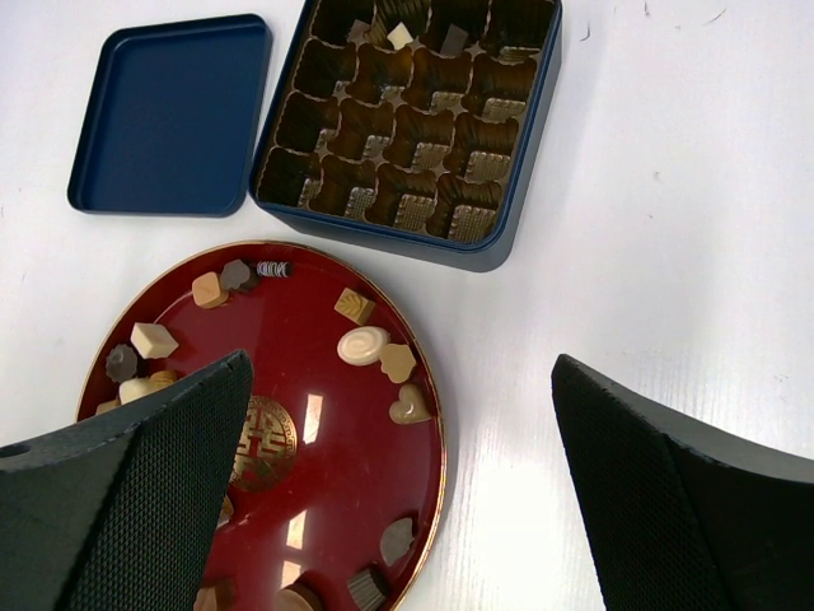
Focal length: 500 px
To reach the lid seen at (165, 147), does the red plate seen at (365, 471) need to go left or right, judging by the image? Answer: left
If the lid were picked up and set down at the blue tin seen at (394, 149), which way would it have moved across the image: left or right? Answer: right
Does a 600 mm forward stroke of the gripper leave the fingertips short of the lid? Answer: no
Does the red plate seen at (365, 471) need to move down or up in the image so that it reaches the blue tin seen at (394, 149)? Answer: up
